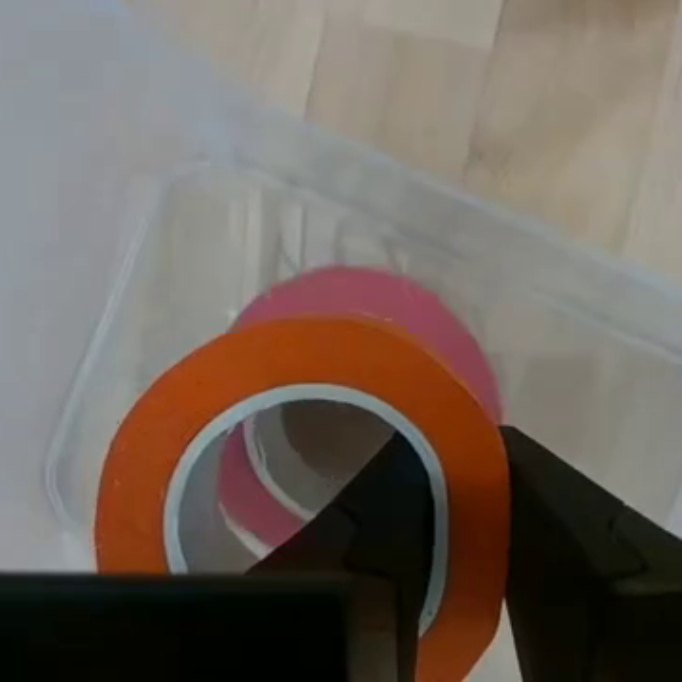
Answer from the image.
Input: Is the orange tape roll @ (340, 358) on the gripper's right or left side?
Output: left
